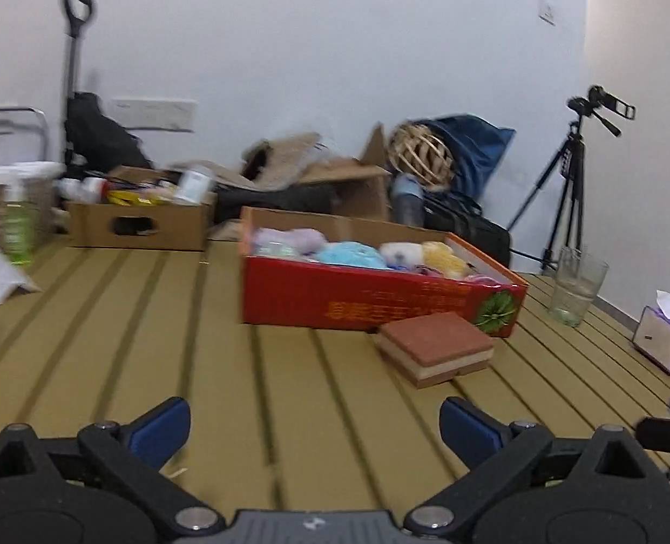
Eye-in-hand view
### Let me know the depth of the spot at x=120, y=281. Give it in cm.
Roughly 43.5 cm

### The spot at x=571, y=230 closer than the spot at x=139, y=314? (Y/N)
N

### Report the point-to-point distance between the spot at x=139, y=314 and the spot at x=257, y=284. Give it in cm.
Roughly 12.7 cm

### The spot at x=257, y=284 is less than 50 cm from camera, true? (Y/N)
Y

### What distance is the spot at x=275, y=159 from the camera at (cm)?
Roughly 83.7 cm

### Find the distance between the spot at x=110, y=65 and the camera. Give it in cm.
Roughly 92.4 cm

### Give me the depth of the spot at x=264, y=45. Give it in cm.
Roughly 102.7 cm

